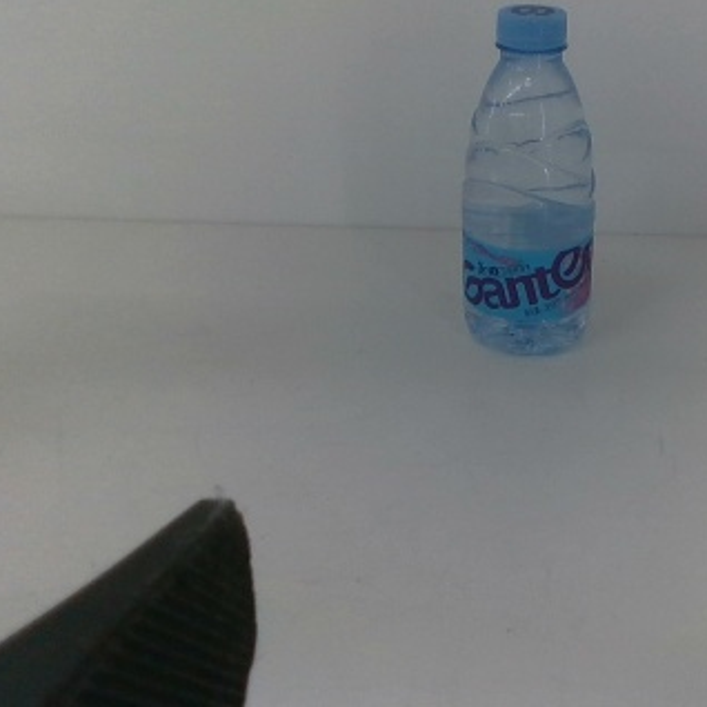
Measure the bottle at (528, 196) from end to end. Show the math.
True size ≈ 16.8 cm
Opposite edges: (528, 5), (528, 352)
Apparent size = 352 - 5 = 347 px
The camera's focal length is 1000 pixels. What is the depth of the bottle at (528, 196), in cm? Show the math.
Distance from the camera = focal length × true size / apparent size = 1000 × 16.8 / 347 = 48.4 cm
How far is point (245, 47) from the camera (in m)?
0.60
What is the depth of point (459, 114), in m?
0.61
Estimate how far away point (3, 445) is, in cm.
43.4
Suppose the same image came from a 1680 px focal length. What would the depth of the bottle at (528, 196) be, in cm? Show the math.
Distance from the camera = focal length × true size / apparent size = 1680 × 16.8 / 347 = 81.3 cm
